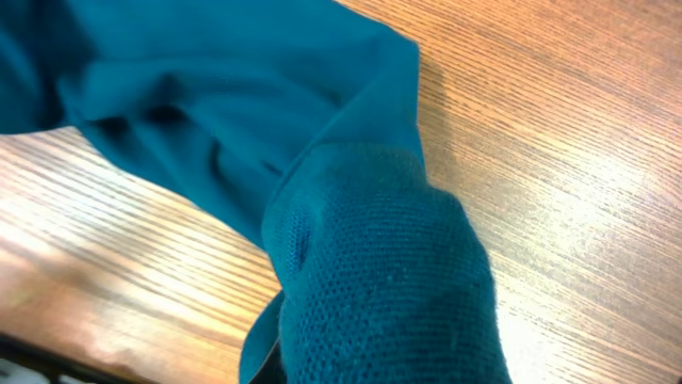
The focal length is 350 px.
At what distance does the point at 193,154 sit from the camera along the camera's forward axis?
247 mm

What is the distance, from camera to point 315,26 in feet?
0.761

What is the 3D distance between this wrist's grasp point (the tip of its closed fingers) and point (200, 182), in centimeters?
18.8

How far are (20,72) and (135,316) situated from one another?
22.1cm

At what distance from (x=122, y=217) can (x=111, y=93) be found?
122 millimetres

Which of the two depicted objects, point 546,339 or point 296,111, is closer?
point 296,111

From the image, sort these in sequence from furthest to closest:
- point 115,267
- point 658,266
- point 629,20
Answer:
point 115,267 → point 658,266 → point 629,20

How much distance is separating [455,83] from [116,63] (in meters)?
0.227

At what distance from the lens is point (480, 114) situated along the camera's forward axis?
0.247 m

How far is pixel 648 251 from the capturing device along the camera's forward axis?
0.264 m

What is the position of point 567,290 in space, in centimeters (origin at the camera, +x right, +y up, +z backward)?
(18.7, -8.1, -27.8)

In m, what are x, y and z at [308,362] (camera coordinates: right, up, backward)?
(-0.005, -0.031, -0.062)

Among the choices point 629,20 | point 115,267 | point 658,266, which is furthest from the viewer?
point 115,267

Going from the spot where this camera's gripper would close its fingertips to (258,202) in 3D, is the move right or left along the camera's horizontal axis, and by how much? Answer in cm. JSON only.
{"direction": "left", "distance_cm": 5.9}

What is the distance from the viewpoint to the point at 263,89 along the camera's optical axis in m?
0.233

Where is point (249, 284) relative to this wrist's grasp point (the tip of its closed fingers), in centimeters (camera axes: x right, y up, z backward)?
(-7.6, -4.6, -20.6)

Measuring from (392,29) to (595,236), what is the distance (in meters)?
0.218

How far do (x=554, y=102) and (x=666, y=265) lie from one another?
15.9 centimetres

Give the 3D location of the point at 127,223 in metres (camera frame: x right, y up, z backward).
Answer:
(-0.180, -0.028, -0.294)

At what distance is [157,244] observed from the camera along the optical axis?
0.297m

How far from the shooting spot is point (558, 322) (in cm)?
28.6

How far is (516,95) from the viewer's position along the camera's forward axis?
241 mm

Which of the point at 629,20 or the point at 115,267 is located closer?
the point at 629,20

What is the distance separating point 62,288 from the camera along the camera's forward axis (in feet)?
1.044

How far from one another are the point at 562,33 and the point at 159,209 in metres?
0.328

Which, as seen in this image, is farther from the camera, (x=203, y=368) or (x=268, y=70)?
(x=203, y=368)

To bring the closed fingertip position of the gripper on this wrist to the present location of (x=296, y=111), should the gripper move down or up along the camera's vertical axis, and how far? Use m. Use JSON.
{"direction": "up", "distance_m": 0.089}
